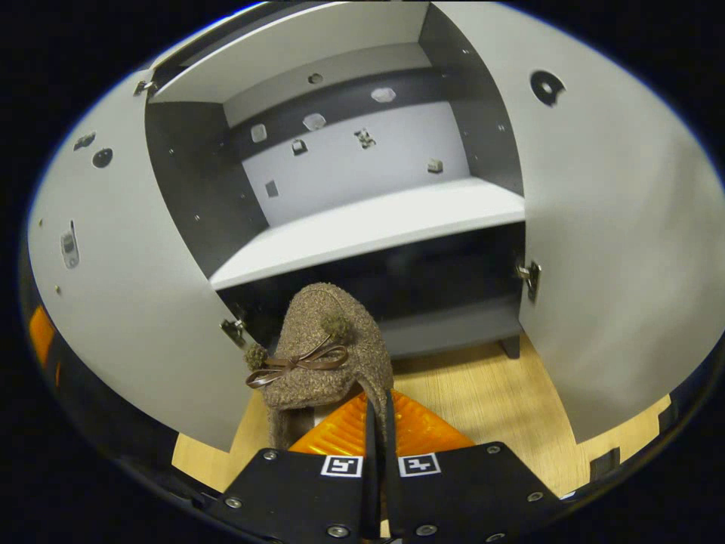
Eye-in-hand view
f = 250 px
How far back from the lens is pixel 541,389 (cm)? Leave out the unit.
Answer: 31.9
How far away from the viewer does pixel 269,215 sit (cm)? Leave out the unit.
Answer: 58.5
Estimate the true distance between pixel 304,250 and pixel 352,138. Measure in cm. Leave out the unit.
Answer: 33.5
